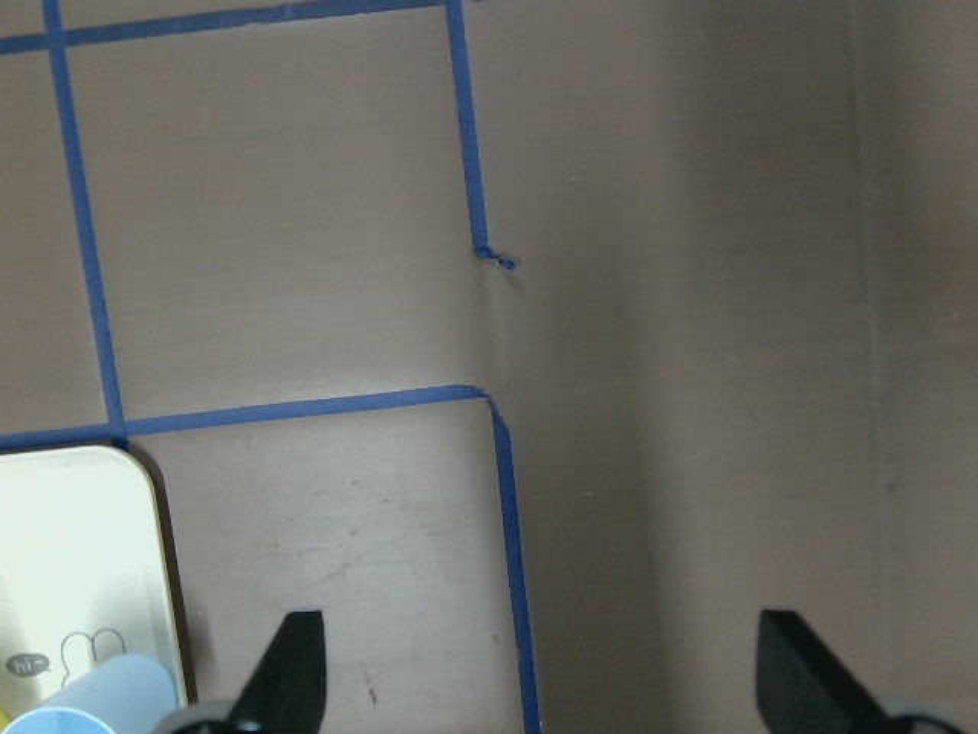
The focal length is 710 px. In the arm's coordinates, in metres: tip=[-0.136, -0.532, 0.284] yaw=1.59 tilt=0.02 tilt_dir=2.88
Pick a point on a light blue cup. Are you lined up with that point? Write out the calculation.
Light blue cup: pixel (127, 695)
Going straight down, the gripper lands at: (510, 422)
Error right in the picture ≈ -0.222 m
Error up in the picture ≈ -0.148 m
Picture right, in the arm's axes = (cos(yaw), sin(yaw)) = (cos(1.59), sin(1.59)) = (-0.019, 1.000)
Picture up, in the arm's axes = (-sin(yaw), cos(yaw)) = (-1.000, -0.019)
Move = error right · picture right + error up · picture up = -0.222 · (-0.019, 1.000) + (-0.148) · (-1.000, -0.019) = (0.152, -0.219) m
Target = tip + move = (-0.136, -0.532) + (0.152, -0.219) = (0.016, -0.751) m
Length of the move = √(0.152² + (-0.219)²) = 0.267 m
Lined up (within 0.02 m)? 0.267 ≥ 0.02, so no
